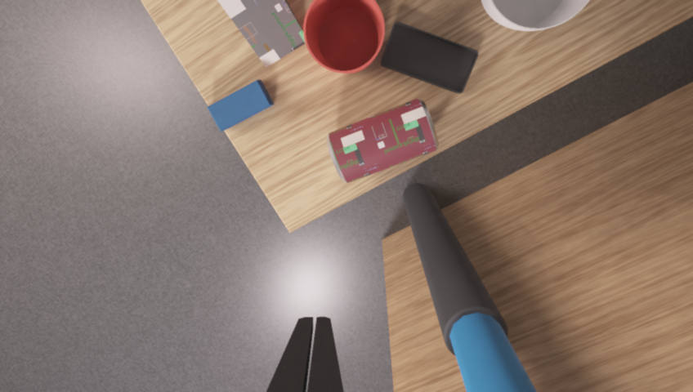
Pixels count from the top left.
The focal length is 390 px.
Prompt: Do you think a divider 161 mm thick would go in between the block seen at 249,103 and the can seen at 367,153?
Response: nope

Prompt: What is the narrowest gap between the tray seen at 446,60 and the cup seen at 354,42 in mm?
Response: 7 mm

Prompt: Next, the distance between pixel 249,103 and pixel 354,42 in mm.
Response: 148 mm

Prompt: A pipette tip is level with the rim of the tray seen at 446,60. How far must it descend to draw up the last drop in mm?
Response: 8 mm

